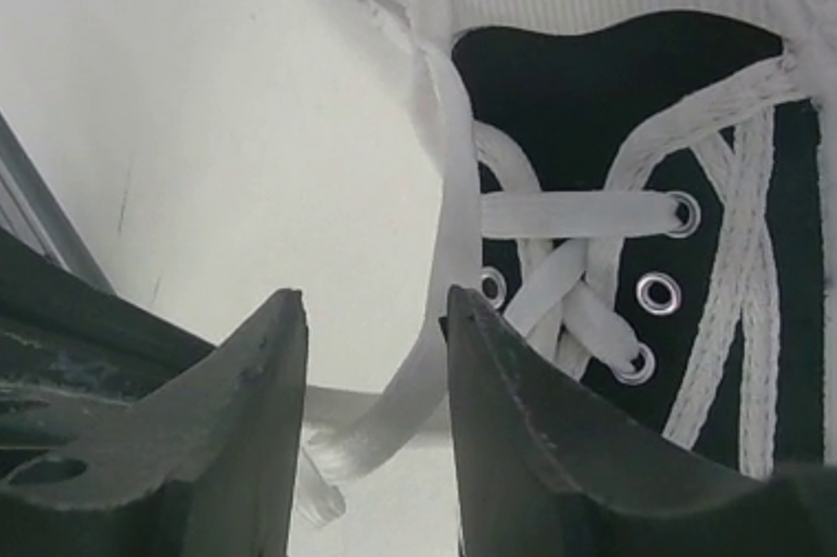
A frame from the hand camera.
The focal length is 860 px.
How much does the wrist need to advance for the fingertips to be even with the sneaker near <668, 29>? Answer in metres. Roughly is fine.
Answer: 0.04
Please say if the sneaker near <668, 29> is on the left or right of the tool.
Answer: right
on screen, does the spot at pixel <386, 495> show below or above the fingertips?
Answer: below
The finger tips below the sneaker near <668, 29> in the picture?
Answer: yes
